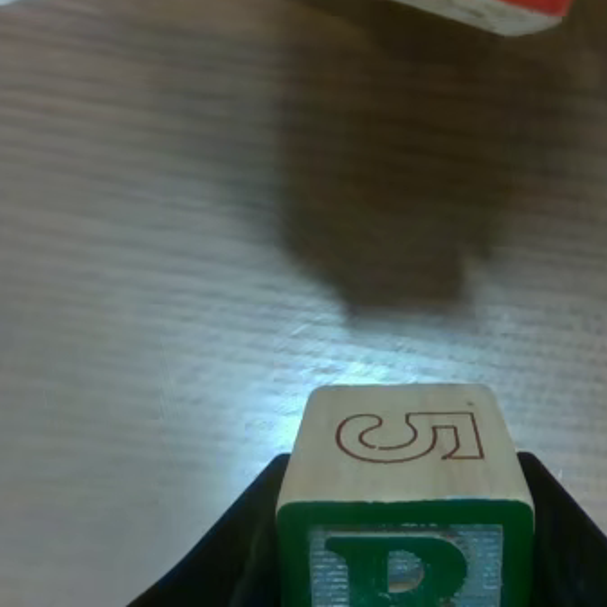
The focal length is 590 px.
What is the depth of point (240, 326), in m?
0.13
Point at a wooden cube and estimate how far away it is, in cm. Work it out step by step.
Location: (402, 501)
Opposite edges: (280, 496), (528, 496)
Apparent span = 528 - 280 = 248 px
Real span ~ 3.0 cm
Depth = focal length * real span / apparent span = 590 * 3.0 / 248 = 7.1 cm
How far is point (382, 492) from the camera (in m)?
0.07
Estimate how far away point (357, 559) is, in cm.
6.9
